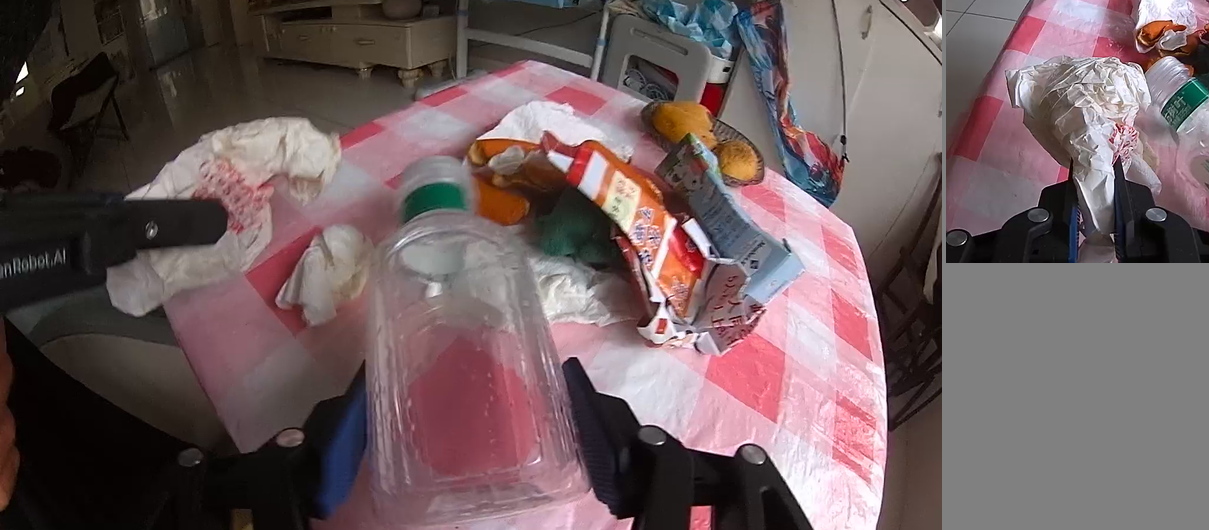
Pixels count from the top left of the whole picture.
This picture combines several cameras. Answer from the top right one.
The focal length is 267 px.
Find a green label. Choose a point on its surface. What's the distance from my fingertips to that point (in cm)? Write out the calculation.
Where the fingertips would meet: at (1091, 165), depth ≈ 13.1 cm
Green label: at (1180, 96), depth ≈ 17.9 cm
Forward = object depth − fingertip depth = 17.9 − 13.1 = 4.8 cm
Right of the fingertips ≈ 6.2 cm
Down from the fingertips ≈ -3.4 cm
Distance = √(forward² + right² + down²) = √(4.8² + 6.2² + (-3.4)²) = 8.5 cm
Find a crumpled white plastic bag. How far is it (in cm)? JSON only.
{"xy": [1089, 109], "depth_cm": 10.9}
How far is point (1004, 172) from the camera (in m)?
0.168
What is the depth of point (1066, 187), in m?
0.096
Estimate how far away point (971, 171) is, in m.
0.163
